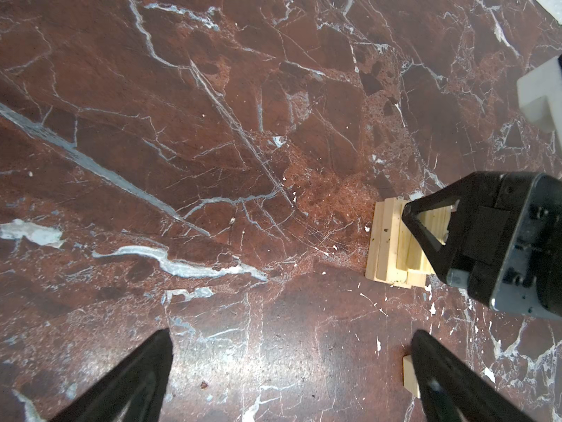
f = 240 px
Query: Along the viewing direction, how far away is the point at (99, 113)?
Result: 179 millimeters.
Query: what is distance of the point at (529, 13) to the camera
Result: 363 millimeters.
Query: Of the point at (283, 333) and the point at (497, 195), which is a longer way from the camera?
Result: The point at (283, 333).
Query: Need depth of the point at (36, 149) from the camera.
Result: 167 millimeters.
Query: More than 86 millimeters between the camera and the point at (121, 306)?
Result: Yes.
